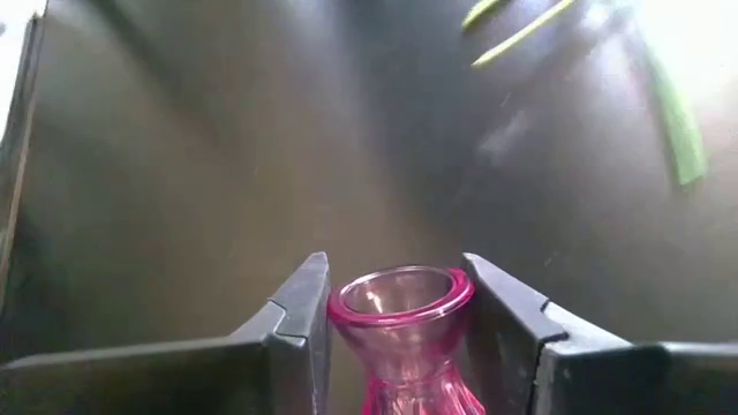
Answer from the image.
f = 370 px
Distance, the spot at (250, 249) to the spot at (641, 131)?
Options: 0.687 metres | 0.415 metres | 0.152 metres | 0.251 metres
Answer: 0.251 metres
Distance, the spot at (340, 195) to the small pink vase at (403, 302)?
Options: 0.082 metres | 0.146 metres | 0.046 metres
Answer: 0.146 metres
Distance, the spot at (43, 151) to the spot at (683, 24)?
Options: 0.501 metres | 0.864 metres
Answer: 0.501 metres
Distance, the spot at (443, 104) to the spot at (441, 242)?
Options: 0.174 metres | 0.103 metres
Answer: 0.103 metres
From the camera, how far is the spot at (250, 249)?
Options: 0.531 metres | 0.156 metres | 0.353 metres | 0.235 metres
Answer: 0.235 metres
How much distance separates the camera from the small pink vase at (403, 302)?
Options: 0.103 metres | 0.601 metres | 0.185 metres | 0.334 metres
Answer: 0.103 metres
